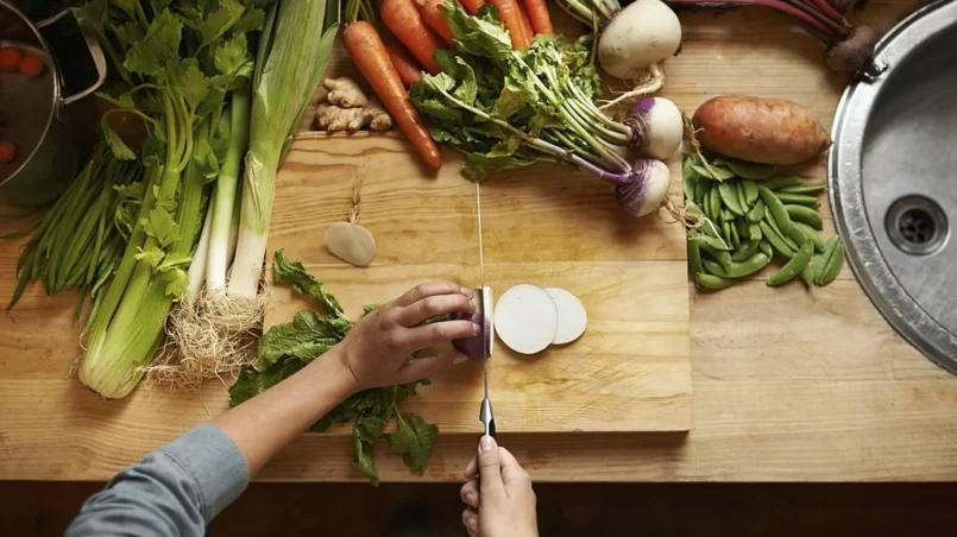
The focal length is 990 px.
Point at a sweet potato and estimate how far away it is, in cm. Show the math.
Position in the image: (760, 130)
Edges: (692, 119), (830, 140)
Size in the image = sqrt((830 - 692)^2 + (140 - 119)^2) = 140 px
Actual size ≈ 13.9 cm
Distance from the camera = focal length * actual size / size in the image = 990 * 13.9 / 140 = 98.3 cm
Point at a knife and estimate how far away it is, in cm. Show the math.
Position in the image: (485, 323)
Edges: (478, 183), (490, 435)
Size in the image = sqrt((490 - 478)^2 + (435 - 183)^2) = 252 px
Actual size ≈ 22.8 cm
Distance from the camera = focal length * actual size / size in the image = 990 * 22.8 / 252 = 89.6 cm
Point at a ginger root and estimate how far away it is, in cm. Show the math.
Position in the image: (352, 118)
Edges: (316, 117), (391, 118)
Size in the image = sqrt((391 - 316)^2 + (118 - 117)^2) = 75 px
Actual size ≈ 7.7 cm
Distance from the camera = focal length * actual size / size in the image = 990 * 7.7 / 75 = 101.6 cm
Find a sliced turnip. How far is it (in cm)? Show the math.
Position in the image: (526, 318)
Edges: (520, 284), (533, 353)
Size in the image = sqrt((533 - 520)^2 + (353 - 284)^2) = 70 px
Actual size ≈ 6.8 cm
Distance from the camera = focal length * actual size / size in the image = 990 * 6.8 / 70 = 96.2 cm
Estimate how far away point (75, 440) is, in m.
0.995
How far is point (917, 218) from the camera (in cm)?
113.6
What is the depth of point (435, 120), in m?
1.002
